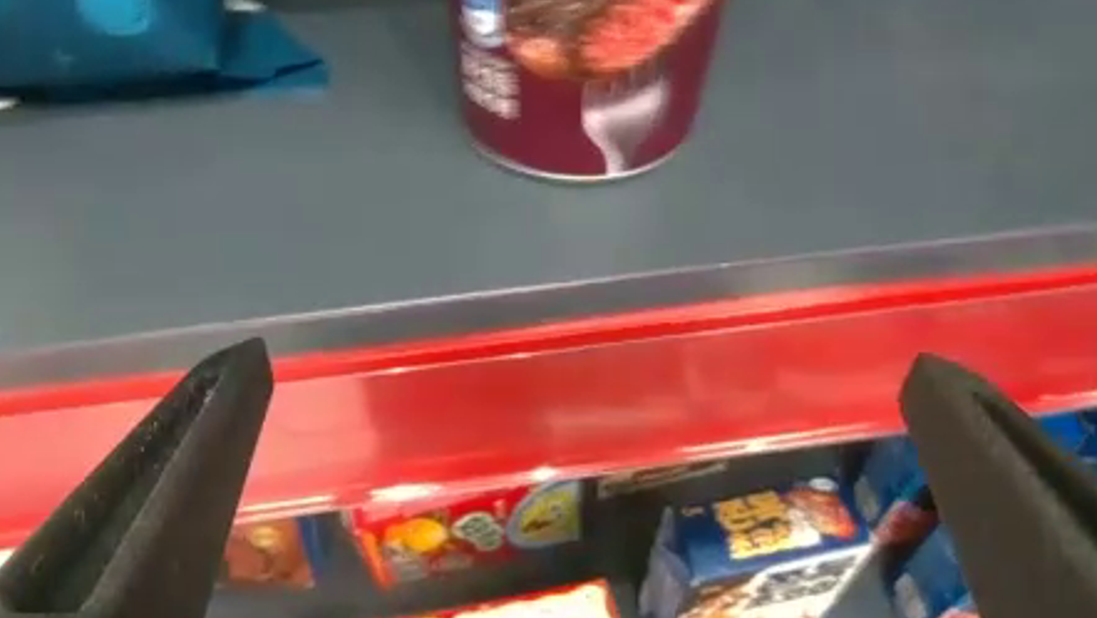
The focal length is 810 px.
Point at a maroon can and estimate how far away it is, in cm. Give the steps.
Pixel: (584, 38)
Edges: (460, 73), (703, 73)
Apparent size = 703 - 460 = 243 px
Physical size ≈ 6.0 cm
Distance = focal length · physical size / apparent size = 810 · 6.0 / 243 = 20.0 cm
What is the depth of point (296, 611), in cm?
53.2
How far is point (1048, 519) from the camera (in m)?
0.088
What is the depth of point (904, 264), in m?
0.201
